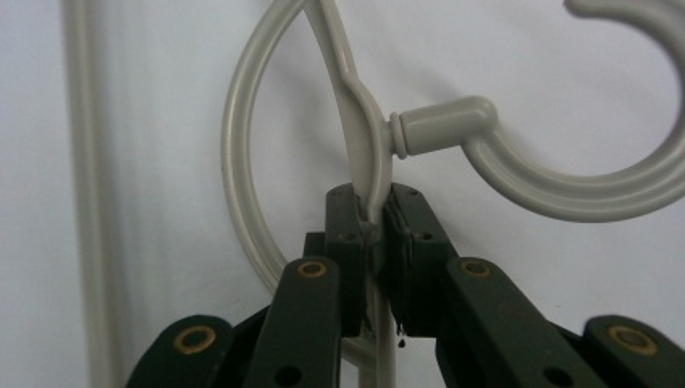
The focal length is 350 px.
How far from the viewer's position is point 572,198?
76 mm

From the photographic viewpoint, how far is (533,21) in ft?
0.543

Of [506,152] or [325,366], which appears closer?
[325,366]

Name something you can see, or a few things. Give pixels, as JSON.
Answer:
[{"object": "hook", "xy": [567, 185]}]

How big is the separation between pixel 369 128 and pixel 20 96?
0.147 metres

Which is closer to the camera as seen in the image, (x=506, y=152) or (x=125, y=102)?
(x=506, y=152)

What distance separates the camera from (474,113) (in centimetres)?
8.3

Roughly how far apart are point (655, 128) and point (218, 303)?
205 mm

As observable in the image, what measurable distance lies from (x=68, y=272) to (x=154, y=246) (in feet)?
0.105

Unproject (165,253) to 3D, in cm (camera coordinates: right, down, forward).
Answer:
(-6.8, 2.3, 13.5)

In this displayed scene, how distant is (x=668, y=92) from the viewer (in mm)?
164

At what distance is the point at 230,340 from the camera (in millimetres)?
57

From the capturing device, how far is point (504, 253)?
0.471 feet

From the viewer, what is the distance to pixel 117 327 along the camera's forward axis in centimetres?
13.0

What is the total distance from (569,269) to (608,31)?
116 mm

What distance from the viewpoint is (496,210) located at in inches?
5.77

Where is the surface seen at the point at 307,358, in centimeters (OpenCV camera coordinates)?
(-0.5, 2.3, 5.0)

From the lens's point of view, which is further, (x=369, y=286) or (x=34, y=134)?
(x=34, y=134)
